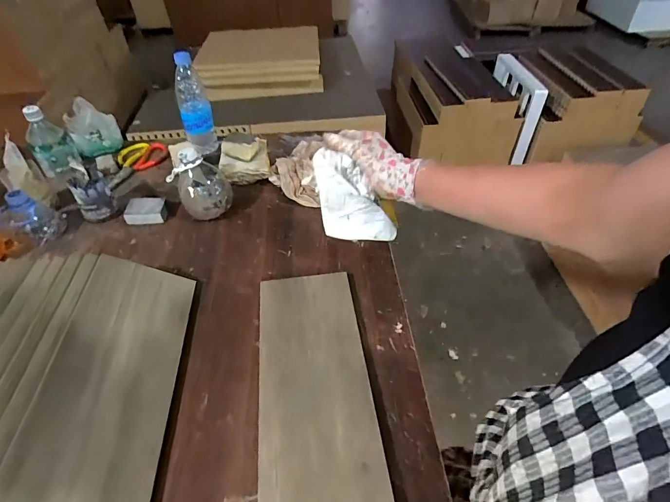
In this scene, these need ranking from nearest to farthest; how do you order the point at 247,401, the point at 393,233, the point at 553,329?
the point at 247,401, the point at 393,233, the point at 553,329

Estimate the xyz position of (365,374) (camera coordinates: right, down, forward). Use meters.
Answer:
(0.038, 0.152, 0.478)

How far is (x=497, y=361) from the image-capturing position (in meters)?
1.362

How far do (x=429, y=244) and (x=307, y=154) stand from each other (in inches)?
41.63

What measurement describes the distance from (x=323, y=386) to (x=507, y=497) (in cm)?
25.1

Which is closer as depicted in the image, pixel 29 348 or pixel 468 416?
pixel 29 348

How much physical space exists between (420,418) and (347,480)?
120 millimetres

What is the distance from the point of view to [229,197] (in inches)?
28.94

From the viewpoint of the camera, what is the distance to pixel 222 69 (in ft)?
5.005

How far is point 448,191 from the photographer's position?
0.458m

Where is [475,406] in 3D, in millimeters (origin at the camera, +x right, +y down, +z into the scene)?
(459, 510, 1269)

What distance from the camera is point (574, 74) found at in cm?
145.9

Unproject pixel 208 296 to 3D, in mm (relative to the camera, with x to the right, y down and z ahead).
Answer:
(-189, 69, 578)

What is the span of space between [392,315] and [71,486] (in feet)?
1.356

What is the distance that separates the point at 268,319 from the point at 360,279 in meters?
0.159

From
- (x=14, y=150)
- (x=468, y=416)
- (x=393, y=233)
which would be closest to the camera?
(x=393, y=233)

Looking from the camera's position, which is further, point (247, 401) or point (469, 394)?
point (469, 394)

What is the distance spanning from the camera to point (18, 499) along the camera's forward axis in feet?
1.124

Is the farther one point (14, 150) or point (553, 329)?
point (553, 329)

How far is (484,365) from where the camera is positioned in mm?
1354

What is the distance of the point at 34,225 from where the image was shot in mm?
669

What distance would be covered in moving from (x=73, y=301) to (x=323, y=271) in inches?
13.41

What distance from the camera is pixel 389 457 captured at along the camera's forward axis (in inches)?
16.81
